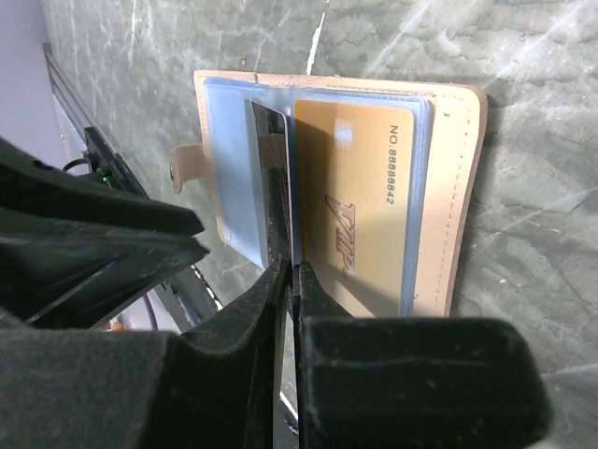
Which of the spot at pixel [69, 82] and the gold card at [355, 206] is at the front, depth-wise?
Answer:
the gold card at [355, 206]
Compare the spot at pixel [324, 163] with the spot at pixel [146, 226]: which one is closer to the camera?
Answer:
the spot at pixel [324, 163]
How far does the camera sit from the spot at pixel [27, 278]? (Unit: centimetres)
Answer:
15.9 centimeters
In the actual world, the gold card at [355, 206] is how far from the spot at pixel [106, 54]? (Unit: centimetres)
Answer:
31.1 centimeters
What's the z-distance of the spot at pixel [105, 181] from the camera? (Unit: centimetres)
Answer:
39.1 centimeters
